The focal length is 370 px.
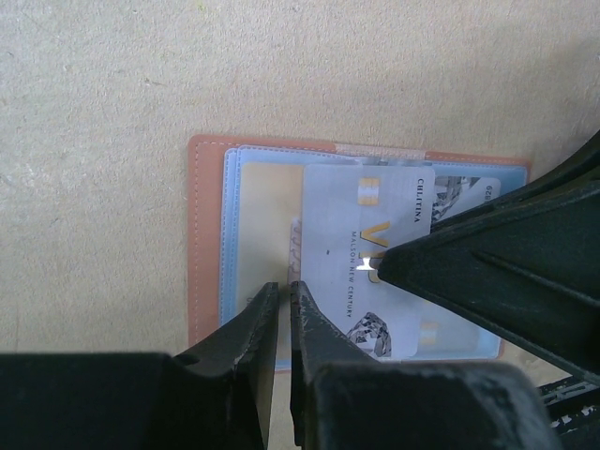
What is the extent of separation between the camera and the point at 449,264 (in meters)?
0.14

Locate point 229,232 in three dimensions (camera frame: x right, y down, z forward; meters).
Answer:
(-0.031, 0.002, 0.151)

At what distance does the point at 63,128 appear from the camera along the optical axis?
0.427 feet

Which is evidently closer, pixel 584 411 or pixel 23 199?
pixel 23 199

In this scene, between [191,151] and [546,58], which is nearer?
[191,151]

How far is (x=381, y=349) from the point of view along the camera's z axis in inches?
6.68

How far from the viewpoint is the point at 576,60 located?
17.5cm

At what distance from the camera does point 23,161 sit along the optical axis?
5.09 inches

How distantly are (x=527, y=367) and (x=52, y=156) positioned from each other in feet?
0.83

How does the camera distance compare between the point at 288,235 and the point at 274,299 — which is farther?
the point at 288,235

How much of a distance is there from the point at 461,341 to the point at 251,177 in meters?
0.13

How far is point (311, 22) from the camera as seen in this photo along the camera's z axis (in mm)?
144

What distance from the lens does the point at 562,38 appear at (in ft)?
0.56

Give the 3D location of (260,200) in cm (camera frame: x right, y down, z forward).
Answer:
(-1.8, -1.2, 15.1)

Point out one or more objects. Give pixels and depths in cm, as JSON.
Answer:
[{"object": "card holder", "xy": [204, 244], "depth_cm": 15.0}]

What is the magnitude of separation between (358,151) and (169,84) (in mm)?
80

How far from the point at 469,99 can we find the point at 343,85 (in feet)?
0.20

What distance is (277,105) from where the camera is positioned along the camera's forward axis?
0.15 meters
